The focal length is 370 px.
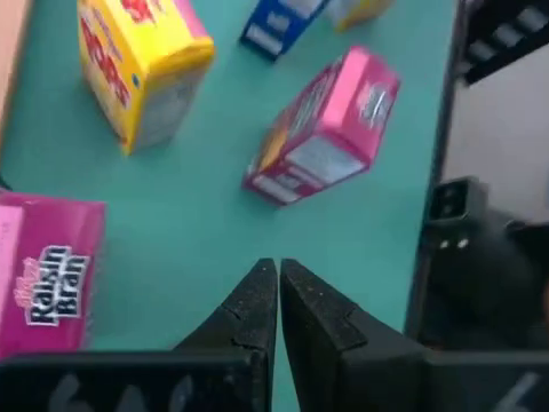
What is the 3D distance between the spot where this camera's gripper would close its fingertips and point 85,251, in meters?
0.084

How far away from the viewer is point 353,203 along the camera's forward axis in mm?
354

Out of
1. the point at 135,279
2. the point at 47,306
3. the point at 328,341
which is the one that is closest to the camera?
the point at 328,341

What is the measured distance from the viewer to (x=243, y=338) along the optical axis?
0.201 ft

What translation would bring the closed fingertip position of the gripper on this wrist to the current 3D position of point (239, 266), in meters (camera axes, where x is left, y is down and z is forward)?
(0.029, 0.027, 0.182)

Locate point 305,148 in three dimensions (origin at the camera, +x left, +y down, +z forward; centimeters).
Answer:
(-1.8, -3.4, 22.1)

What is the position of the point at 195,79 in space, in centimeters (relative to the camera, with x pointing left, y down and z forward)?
(4.5, -7.1, 20.6)

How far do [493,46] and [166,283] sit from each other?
69.1 cm

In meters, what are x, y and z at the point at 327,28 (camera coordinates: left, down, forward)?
(-0.053, -0.181, 0.382)

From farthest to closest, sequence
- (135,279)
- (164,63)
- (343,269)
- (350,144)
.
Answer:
(343,269) > (135,279) > (350,144) > (164,63)

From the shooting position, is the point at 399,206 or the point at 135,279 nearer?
the point at 135,279

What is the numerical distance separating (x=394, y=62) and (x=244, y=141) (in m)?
0.210

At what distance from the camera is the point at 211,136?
0.304 m

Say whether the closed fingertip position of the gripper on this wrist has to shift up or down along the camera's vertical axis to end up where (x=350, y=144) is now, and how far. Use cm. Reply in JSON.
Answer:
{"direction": "up", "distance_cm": 5.4}

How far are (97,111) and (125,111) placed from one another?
0.061 meters

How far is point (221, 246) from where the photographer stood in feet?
0.948

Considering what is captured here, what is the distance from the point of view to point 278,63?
34.8cm

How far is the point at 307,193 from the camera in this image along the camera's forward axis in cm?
27.5

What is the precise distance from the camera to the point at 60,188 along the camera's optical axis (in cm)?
24.6

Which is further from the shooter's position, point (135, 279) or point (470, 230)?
point (470, 230)

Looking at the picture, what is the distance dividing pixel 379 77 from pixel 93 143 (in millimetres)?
201

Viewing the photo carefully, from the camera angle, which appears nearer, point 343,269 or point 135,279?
point 135,279

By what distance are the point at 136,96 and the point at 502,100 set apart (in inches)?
28.25

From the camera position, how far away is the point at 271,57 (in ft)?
1.113

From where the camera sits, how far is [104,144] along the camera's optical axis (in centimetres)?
26.5

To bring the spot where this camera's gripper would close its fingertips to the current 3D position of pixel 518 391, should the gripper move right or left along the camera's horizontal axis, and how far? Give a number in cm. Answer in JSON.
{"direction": "right", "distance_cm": 2.3}

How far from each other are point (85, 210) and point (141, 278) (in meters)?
0.122
